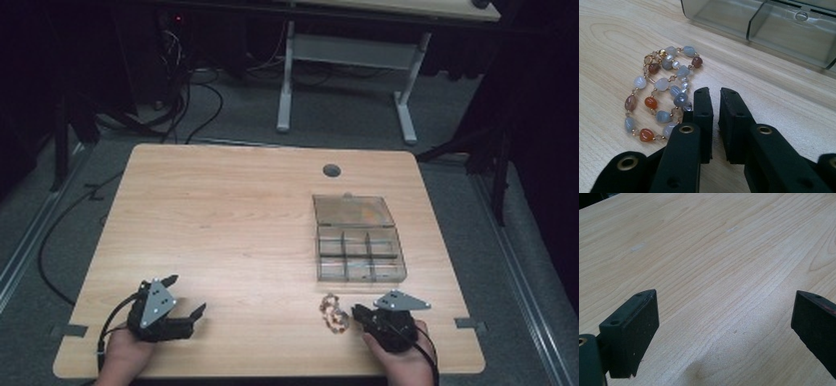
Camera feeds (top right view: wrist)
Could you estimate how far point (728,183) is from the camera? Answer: 9.7 centimetres.
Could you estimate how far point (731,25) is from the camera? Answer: 15.9 centimetres.
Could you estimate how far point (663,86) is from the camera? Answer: 12.7 centimetres.
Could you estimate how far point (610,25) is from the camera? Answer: 17.0 centimetres.
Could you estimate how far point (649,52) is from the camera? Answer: 14.9 centimetres.
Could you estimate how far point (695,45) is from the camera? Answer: 15.0 centimetres.
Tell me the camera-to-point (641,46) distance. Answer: 15.3 centimetres.
